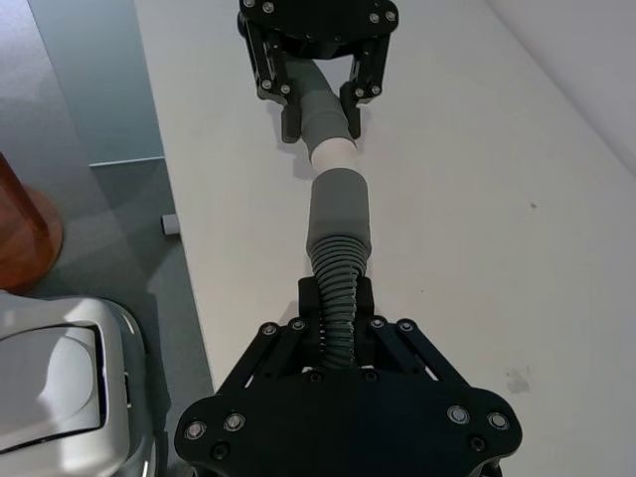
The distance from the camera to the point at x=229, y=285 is 25.5 cm.
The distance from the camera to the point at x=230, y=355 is 23.1 cm.
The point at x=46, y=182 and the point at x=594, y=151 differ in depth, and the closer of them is the point at x=594, y=151.
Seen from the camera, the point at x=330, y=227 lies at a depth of 17.8 cm.
